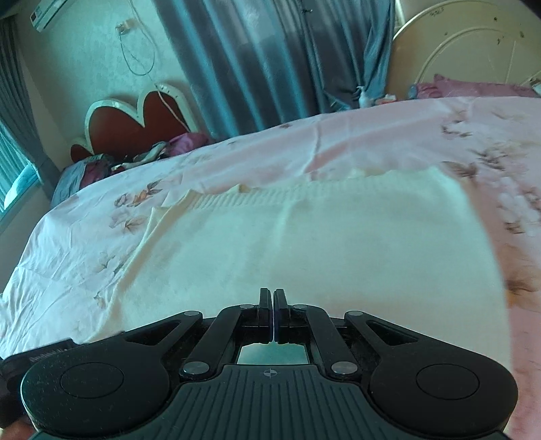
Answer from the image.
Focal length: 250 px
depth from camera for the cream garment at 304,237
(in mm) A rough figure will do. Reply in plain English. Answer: Depth: 243 mm.
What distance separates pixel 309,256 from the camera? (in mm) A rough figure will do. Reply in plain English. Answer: It's about 224 mm away.
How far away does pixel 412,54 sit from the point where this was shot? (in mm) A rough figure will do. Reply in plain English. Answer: Somewhere near 1011 mm.
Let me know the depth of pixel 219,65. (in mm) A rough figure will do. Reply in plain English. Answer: Roughly 1228 mm from the viewpoint.
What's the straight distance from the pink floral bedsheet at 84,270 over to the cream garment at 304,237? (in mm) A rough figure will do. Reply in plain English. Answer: 367 mm
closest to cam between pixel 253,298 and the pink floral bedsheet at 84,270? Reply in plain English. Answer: It's pixel 253,298.
